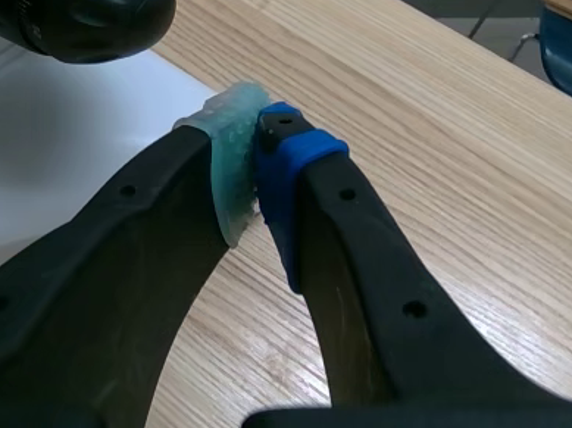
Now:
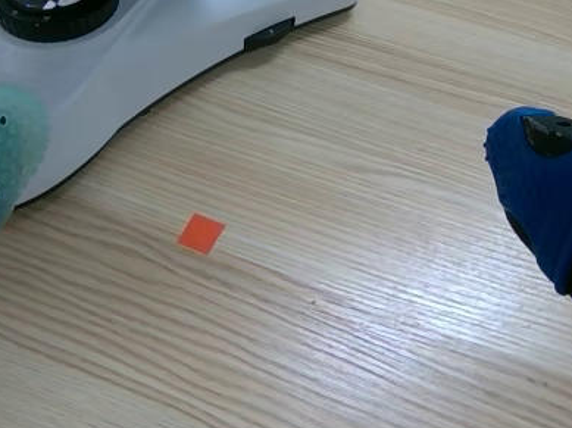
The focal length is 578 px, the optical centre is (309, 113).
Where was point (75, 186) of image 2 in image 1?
out of view
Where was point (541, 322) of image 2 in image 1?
out of view
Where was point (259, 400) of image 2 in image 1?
out of view
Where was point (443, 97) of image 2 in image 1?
out of view
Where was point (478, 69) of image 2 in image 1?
hidden
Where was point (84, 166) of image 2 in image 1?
out of view
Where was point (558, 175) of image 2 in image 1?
on the gripper
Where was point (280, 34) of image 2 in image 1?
hidden
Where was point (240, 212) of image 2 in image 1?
out of view
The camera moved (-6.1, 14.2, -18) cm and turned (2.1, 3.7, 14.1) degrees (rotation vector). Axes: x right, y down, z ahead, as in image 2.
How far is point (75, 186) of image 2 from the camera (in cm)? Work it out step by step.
In image 1: out of view, so can't triangulate
Depth ≈ 32.5 cm
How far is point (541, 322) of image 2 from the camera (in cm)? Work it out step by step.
In image 1: out of view, so can't triangulate
Depth ≈ 29.8 cm
